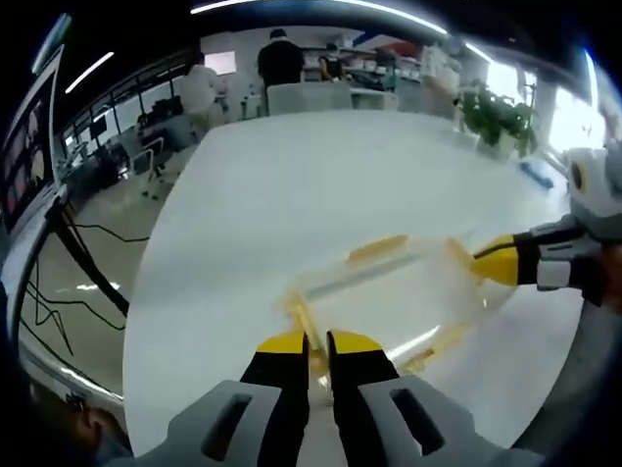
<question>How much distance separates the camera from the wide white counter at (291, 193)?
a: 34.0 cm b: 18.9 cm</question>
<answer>a</answer>
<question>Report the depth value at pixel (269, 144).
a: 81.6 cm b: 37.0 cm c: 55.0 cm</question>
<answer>c</answer>
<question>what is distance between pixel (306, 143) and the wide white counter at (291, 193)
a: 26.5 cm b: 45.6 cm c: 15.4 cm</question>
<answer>a</answer>
